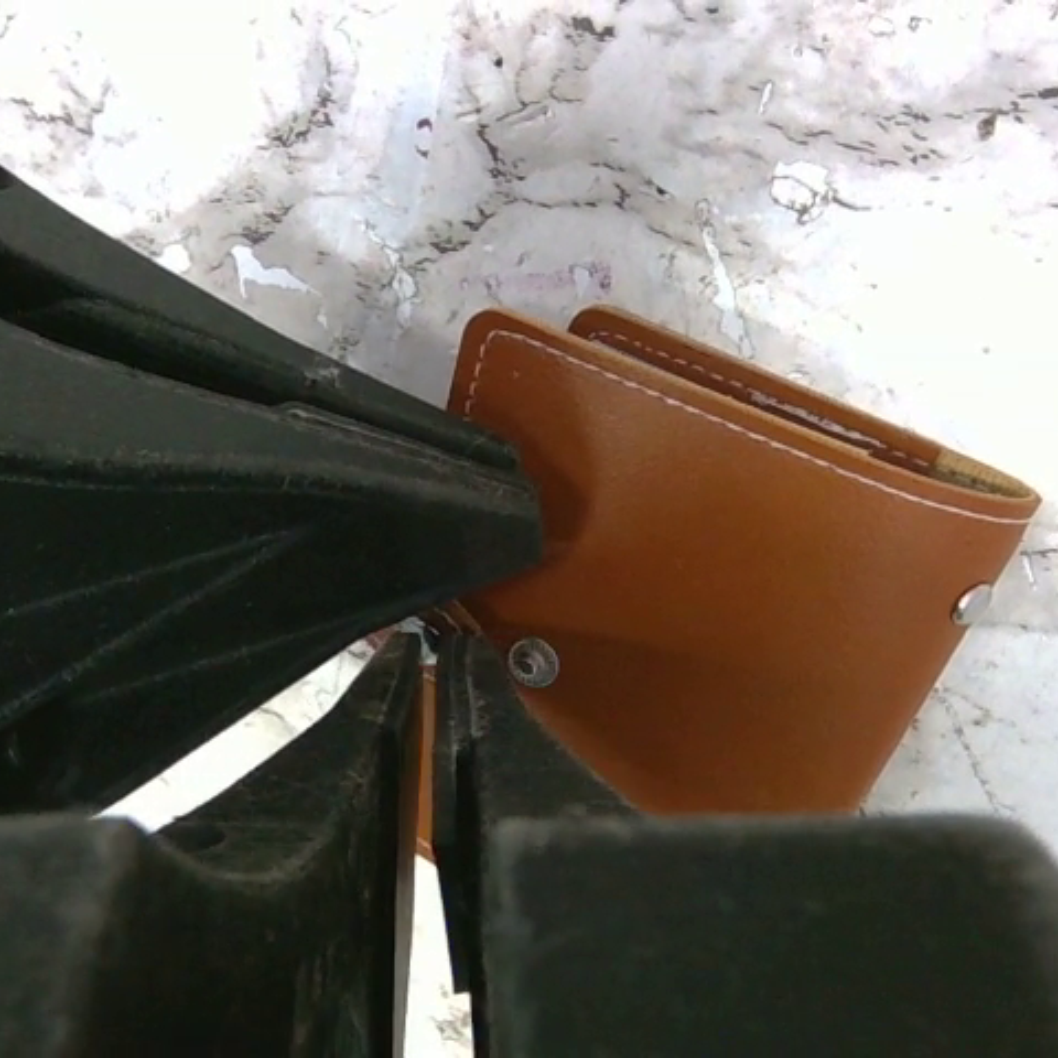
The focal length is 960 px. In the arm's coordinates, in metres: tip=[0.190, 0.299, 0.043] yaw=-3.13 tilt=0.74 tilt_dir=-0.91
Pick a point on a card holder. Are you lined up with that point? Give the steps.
Card holder: pixel (754, 596)
Spot straight below the gripper: (522, 590)
Offset right in the picture ≈ 0.045 m
Offset up in the picture ≈ 0.013 m
Picture right, in the arm's axes = (cos(yaw), sin(yaw)) = (cos(-3.13), sin(-3.13)) = (-1.000, -0.012)
Picture up, in the arm's axes = (-sin(yaw), cos(yaw)) = (0.012, -1.000)
Move = offset right × picture right + offset up × picture up = 0.045 × (-1.000, -0.012) + 0.013 × (0.012, -1.000) = (-0.045, -0.014) m
New position = tip + move = (0.190, 0.299) + (-0.045, -0.014) = (0.145, 0.285) m
Length of the move = √((-0.045)² + (-0.014)²) = 0.047 m
Lined up (within 0.02 m)? 0.047 ≥ 0.02, so no
